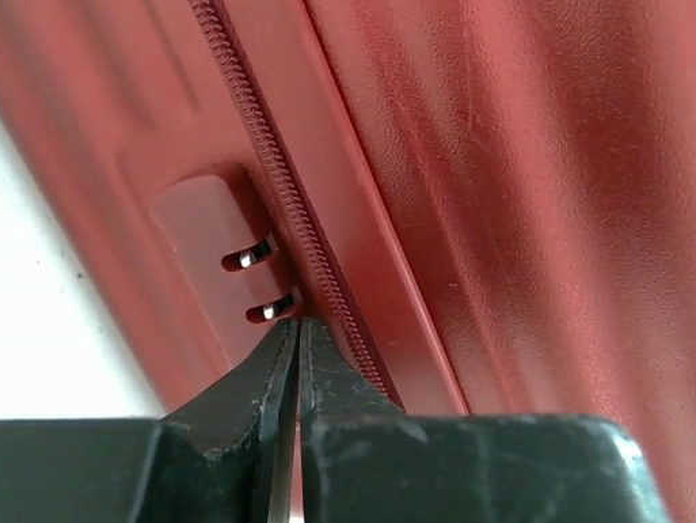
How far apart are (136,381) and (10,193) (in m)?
0.086

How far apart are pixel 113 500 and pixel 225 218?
11.2 centimetres

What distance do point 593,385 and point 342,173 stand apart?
0.298 ft

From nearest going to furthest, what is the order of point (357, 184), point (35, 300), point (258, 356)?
point (258, 356), point (357, 184), point (35, 300)

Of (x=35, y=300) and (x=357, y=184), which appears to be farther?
(x=35, y=300)

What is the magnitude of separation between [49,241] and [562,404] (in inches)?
7.07

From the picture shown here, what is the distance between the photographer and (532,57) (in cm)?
11.3

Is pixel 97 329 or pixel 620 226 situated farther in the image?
pixel 97 329

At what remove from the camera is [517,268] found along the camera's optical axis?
0.137 m

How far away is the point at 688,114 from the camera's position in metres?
0.110

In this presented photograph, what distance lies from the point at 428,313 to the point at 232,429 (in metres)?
0.087

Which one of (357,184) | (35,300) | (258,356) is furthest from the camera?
(35,300)

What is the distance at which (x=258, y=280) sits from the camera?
0.141 metres

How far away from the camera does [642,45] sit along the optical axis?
107mm

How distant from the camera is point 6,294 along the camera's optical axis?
0.562 ft

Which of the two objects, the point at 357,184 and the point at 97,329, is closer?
the point at 357,184

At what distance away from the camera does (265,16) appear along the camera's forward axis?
0.386 ft

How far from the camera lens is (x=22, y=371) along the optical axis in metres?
0.173

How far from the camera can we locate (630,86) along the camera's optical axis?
0.111m

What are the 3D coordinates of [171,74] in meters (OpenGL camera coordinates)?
(-0.046, 0.049, -0.136)

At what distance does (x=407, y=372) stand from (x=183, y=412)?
3.47 inches

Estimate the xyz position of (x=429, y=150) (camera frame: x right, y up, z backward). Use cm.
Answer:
(1.9, 2.6, -12.8)

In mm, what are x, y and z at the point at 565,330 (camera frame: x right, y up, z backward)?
(57, -18, -142)
